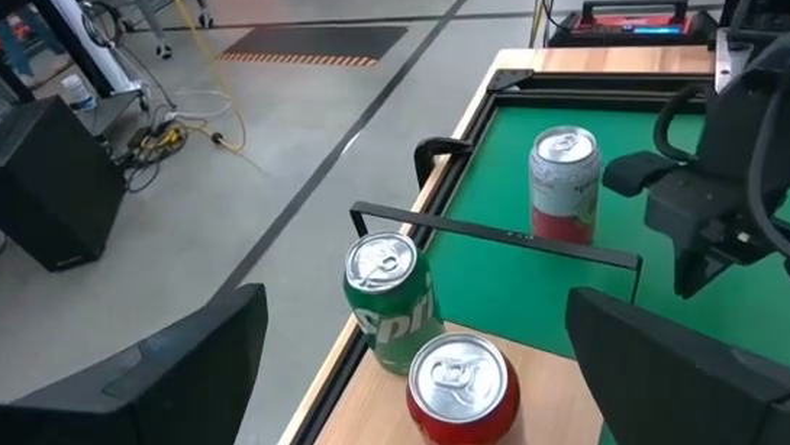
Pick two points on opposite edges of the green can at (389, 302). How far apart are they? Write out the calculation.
Actual size ≈ 6.0 cm
Endpoints: (355, 318), (432, 284)
Size in the image = √((432 − 355)² + (318 − 284)²) = 84 px
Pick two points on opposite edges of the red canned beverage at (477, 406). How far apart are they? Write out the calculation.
Actual size ≈ 5.9 cm
Endpoints: (408, 406), (519, 406)
Size in the image = 519 − 408 = 111 px
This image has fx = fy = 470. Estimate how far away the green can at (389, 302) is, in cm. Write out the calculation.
Depth = focal length × actual size / size in the image = 470 × 6.0 / 84 = 33.6 cm
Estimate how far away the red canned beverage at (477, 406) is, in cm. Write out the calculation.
Depth = focal length × actual size / size in the image = 470 × 5.9 / 111 = 25.0 cm
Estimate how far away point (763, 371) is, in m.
0.07
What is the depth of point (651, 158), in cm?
40.8
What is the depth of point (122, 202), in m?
2.38
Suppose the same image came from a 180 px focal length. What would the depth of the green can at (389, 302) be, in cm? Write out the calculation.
Depth = focal length × actual size / size in the image = 180 × 6.0 / 84 = 12.9 cm
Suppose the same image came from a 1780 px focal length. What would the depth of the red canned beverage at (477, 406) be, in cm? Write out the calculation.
Depth = focal length × actual size / size in the image = 1780 × 5.9 / 111 = 94.6 cm
